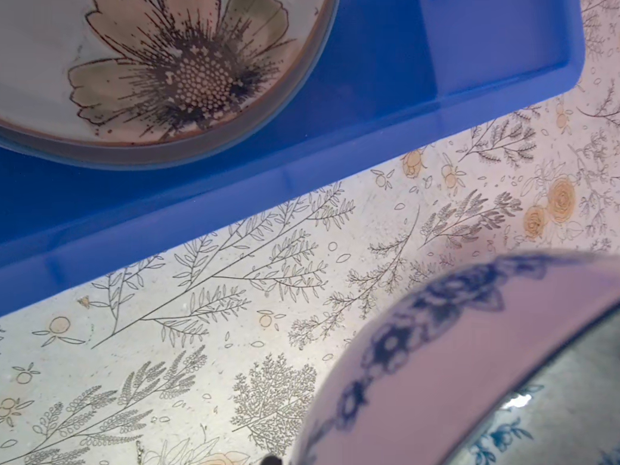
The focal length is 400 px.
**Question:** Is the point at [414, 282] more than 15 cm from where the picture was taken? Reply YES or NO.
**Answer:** YES

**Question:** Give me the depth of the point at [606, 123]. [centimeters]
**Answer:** 38.4

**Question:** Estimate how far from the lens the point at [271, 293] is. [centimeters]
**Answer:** 24.9

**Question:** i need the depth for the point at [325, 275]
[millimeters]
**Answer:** 264

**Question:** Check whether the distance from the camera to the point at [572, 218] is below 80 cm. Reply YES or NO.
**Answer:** YES

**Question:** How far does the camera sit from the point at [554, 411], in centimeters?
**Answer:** 12.0

